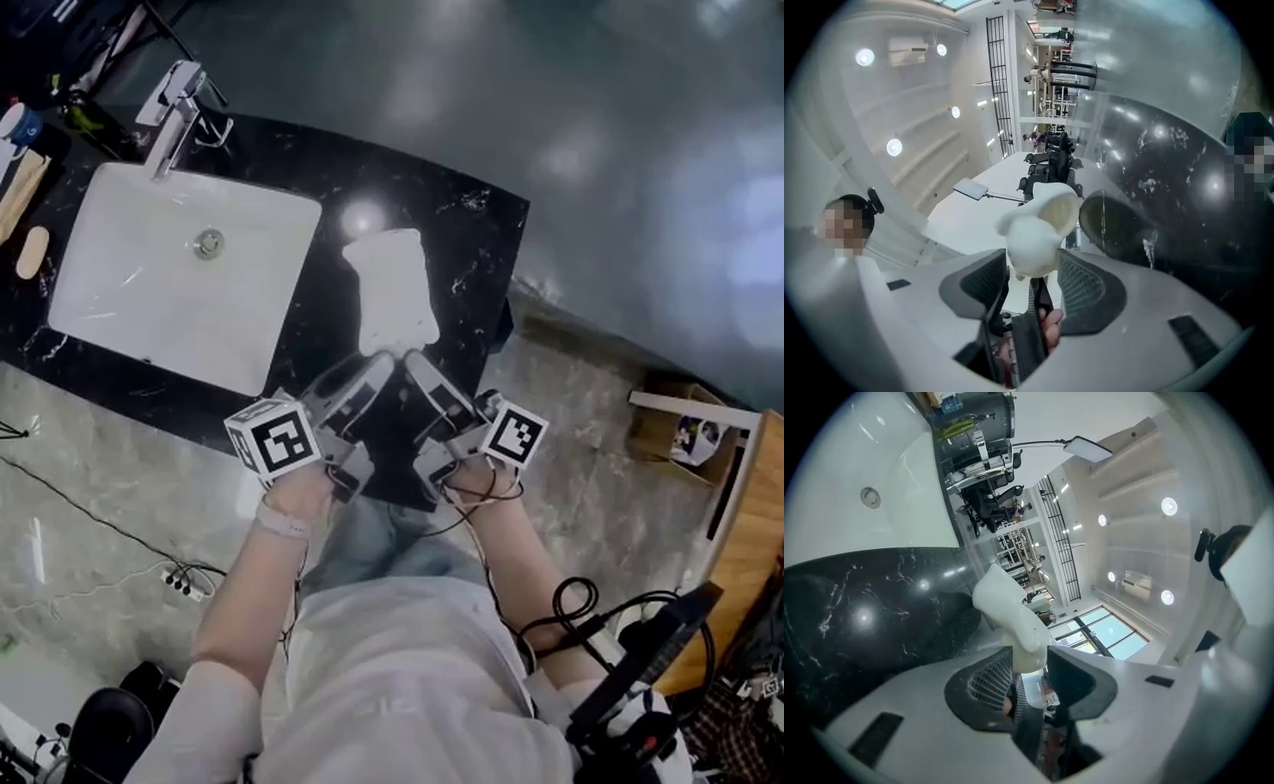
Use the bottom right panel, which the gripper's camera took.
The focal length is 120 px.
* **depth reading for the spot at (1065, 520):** 20.8 ft
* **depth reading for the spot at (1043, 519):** 18.9 ft
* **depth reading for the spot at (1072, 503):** 19.1 ft
